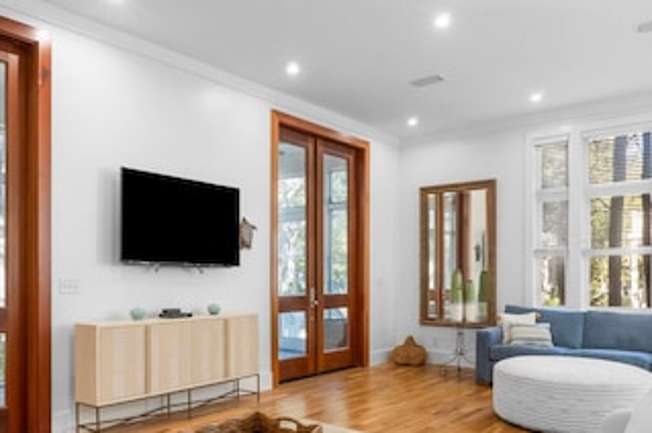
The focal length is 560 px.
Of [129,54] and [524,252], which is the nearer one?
[129,54]

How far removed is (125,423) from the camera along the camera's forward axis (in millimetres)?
3865

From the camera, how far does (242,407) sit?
4495 mm

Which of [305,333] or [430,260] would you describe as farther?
[430,260]

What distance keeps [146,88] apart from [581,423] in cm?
403

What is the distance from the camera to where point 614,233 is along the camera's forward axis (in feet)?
20.5

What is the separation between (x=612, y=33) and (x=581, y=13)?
1.77ft

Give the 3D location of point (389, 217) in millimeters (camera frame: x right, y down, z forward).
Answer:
(779, 57, 7347)

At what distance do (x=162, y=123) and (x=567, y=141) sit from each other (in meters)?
4.47

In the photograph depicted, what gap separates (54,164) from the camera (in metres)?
3.74

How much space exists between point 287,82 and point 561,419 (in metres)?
3.74

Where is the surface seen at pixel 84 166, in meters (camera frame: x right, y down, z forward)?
(-1.75, -0.35, 3.93)

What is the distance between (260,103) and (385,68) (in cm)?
121

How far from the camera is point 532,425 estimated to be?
13.0ft

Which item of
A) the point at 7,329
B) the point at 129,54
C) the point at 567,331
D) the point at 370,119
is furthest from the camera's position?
the point at 370,119

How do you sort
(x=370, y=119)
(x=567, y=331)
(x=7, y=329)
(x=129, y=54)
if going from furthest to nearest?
(x=370, y=119) > (x=567, y=331) > (x=129, y=54) > (x=7, y=329)

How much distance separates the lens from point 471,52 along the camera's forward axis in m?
4.95

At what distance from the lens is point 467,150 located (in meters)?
7.15

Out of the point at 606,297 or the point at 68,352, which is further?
the point at 606,297

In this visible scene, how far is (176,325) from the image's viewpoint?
159 inches

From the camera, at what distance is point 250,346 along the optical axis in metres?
4.70

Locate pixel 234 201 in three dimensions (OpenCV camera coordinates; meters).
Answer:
(-0.85, -0.11, 4.99)

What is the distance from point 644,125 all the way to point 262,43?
4.06 metres
